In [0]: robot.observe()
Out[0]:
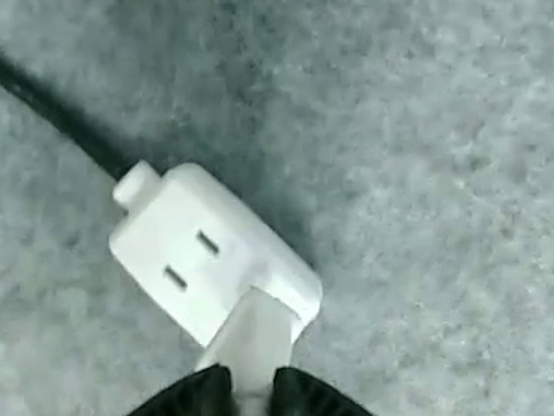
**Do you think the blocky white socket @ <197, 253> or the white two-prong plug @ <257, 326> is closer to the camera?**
The white two-prong plug

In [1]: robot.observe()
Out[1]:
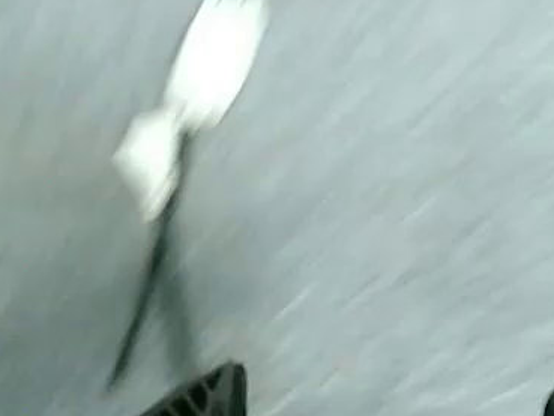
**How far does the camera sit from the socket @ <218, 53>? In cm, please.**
35.5cm

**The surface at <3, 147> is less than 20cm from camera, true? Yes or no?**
No

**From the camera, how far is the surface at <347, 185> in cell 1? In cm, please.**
31.8cm

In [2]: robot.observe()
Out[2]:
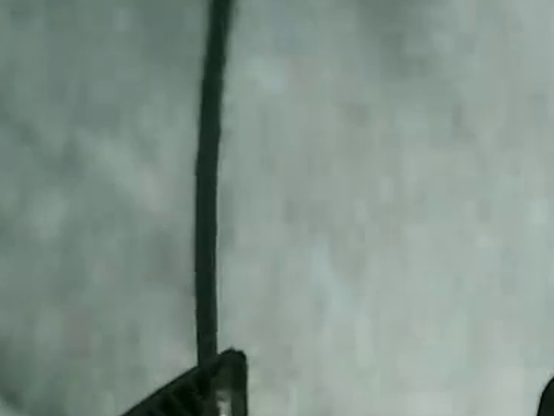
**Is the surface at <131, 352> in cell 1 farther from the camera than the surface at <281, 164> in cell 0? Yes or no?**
Yes

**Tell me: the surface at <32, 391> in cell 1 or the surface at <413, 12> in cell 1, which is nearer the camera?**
The surface at <32, 391> in cell 1

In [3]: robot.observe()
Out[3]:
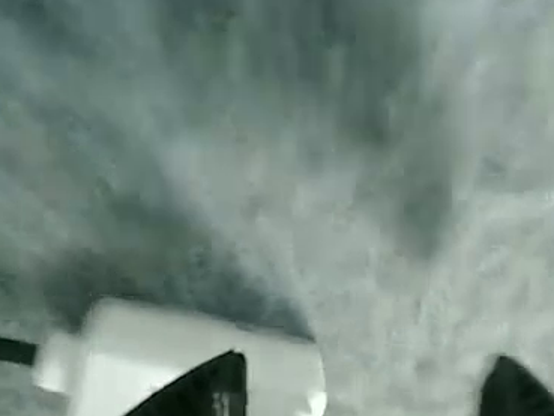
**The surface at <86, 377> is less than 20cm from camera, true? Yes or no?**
Yes

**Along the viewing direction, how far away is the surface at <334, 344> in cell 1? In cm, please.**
28.8cm

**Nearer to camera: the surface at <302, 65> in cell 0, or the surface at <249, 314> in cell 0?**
The surface at <249, 314> in cell 0

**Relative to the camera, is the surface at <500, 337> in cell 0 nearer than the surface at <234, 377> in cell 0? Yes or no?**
No

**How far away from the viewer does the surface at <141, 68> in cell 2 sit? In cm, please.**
17.4cm

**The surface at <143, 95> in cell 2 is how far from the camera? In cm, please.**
17.5cm

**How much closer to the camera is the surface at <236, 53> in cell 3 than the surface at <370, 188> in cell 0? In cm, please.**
5.9cm

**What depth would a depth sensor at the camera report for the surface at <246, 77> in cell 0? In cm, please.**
16.9cm

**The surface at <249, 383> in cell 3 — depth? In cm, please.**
13.6cm

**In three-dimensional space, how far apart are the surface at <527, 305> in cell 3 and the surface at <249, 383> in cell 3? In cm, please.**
6.0cm

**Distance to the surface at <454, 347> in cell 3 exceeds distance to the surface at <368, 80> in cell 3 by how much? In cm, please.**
2.7cm

